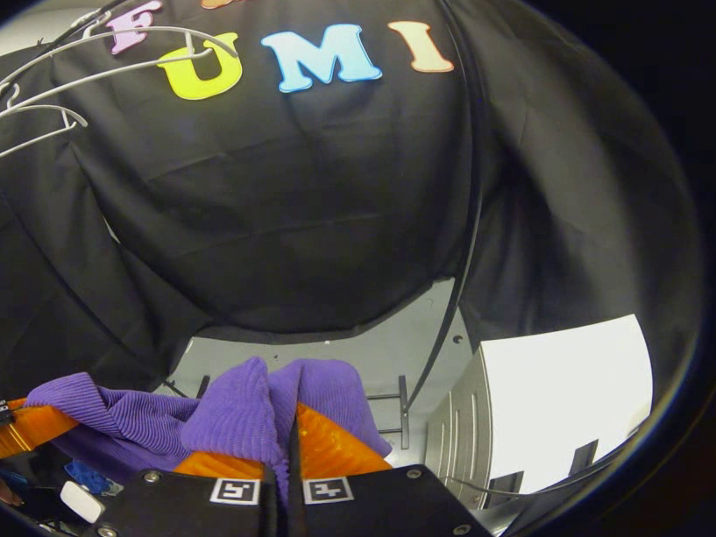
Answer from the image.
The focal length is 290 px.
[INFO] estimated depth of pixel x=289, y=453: 0.087 m
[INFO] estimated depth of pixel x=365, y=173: 0.949 m
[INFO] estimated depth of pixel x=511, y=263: 1.022 m
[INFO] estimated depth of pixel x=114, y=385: 0.786 m
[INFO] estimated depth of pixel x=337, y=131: 0.841 m
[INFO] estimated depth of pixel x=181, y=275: 1.038 m
